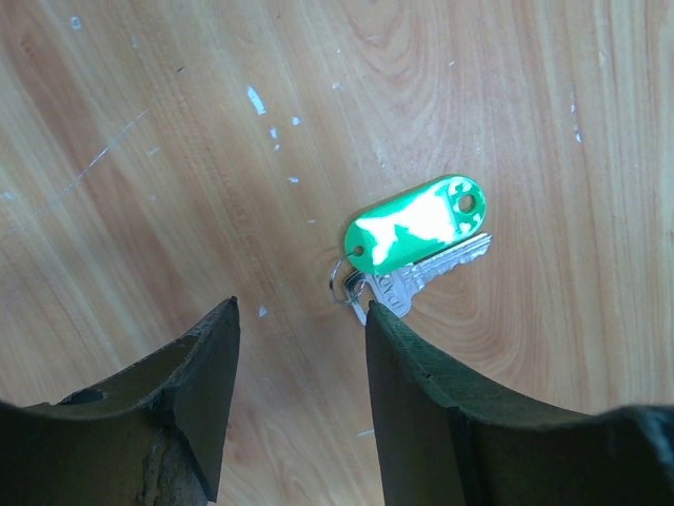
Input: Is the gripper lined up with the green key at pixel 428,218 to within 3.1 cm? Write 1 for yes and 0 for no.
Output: 0
